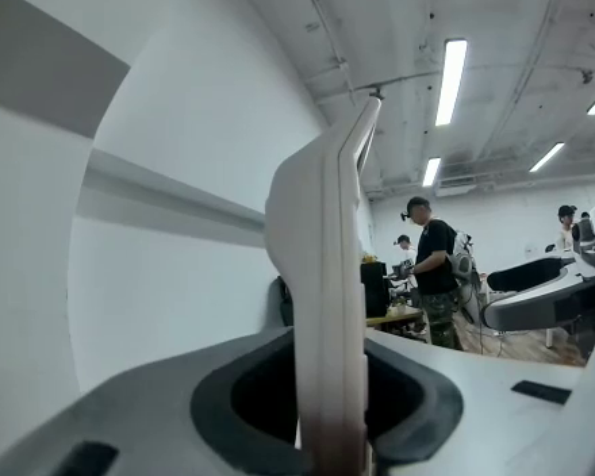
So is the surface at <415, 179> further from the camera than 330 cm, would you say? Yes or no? yes
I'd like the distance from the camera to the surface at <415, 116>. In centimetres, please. around 256.1 cm
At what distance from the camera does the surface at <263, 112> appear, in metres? around 1.122 m
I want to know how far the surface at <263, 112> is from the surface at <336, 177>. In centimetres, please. around 129.7 cm
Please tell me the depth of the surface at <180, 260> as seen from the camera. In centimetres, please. around 77.0 cm
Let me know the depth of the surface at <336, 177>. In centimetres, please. around 8.1 cm
